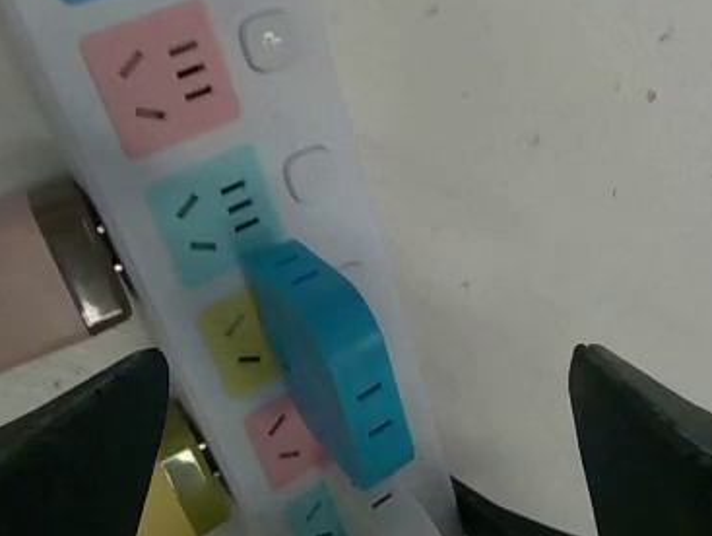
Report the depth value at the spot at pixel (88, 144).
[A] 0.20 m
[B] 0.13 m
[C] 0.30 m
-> A
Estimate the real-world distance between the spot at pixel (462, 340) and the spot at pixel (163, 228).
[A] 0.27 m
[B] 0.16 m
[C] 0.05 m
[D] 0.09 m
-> B
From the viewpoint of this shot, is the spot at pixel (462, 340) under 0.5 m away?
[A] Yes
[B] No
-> A
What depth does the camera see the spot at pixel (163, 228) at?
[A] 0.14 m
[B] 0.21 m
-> B
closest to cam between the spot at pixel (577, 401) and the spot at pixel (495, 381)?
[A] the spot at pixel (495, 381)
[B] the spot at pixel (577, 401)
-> B
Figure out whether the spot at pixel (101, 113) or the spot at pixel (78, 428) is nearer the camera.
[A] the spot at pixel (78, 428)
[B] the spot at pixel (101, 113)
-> A
